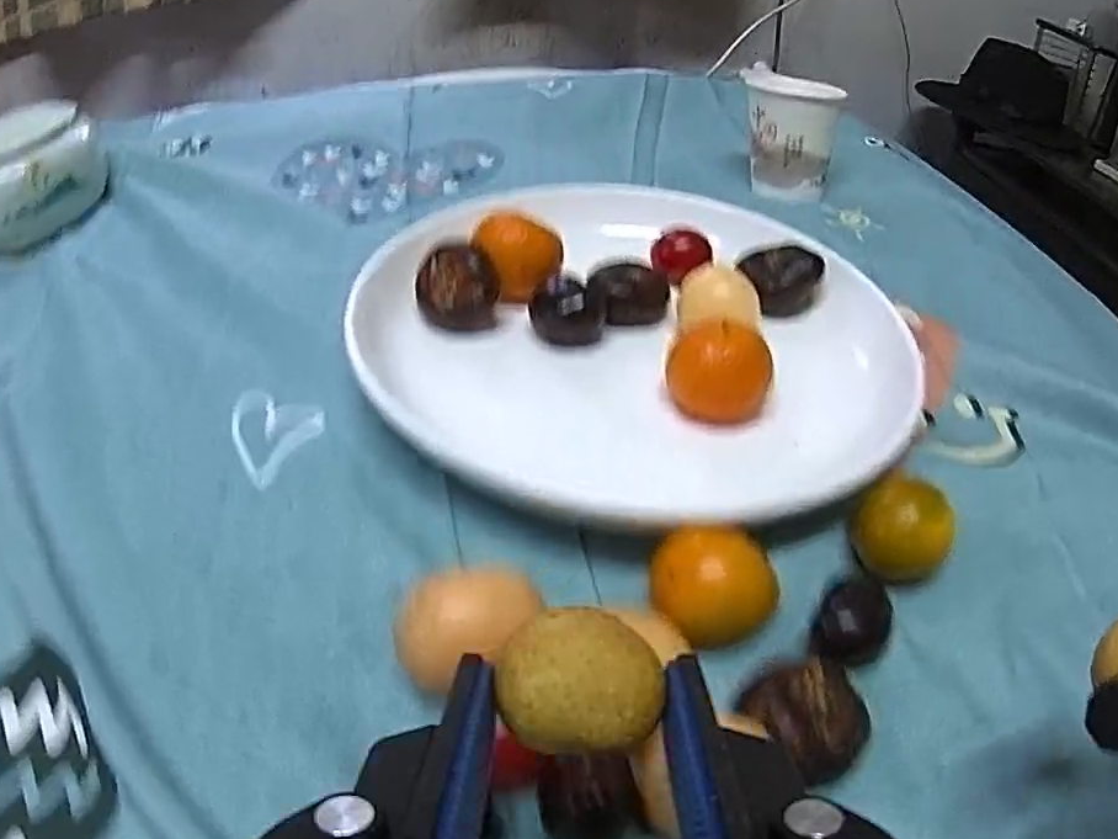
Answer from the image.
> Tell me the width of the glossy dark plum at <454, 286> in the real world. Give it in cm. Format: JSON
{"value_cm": 3.9}
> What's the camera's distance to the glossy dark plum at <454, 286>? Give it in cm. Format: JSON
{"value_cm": 33.0}
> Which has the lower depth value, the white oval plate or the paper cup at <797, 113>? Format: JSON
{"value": "white oval plate"}
